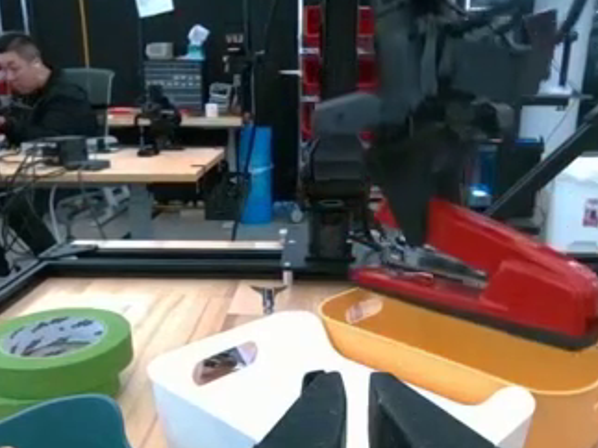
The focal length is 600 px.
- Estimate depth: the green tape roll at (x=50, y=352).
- approximately 45.4 cm
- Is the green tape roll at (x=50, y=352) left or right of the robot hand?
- left
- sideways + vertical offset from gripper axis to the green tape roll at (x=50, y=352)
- left by 20.4 cm, down by 13.7 cm
